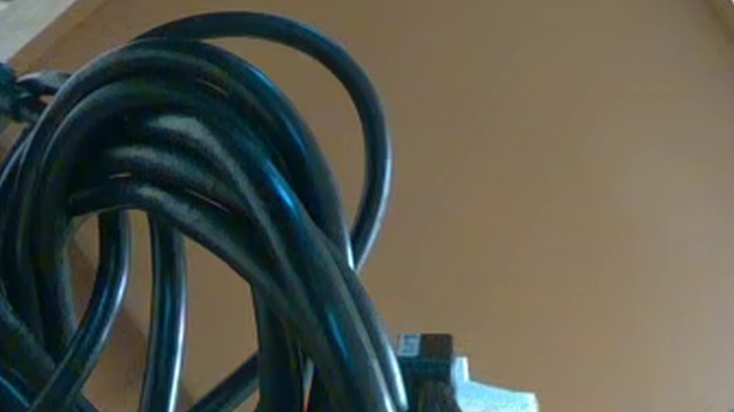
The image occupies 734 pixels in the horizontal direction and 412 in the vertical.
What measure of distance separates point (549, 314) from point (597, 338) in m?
0.06

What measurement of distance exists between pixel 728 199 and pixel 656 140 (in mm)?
101

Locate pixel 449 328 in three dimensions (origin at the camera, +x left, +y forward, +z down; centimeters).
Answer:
(-10.0, 85.1, 14.5)

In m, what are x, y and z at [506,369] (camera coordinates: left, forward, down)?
(-0.167, 0.845, 0.194)

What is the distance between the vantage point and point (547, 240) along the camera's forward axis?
0.81 meters

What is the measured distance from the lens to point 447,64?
2.607 ft

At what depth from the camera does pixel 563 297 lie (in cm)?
81.5

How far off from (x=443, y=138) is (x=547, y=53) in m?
0.15

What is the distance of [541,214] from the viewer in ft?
2.63

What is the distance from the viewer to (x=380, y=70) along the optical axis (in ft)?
2.67

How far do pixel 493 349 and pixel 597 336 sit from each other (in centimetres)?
12.2

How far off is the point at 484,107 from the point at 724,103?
0.844 feet

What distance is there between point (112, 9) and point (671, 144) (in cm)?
68.0

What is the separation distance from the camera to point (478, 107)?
79.6cm

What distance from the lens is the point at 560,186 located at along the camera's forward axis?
2.599ft

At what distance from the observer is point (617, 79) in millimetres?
755

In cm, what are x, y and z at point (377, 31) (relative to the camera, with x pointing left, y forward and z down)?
(-1.3, 80.5, -20.1)

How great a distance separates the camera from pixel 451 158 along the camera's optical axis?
2.668 feet
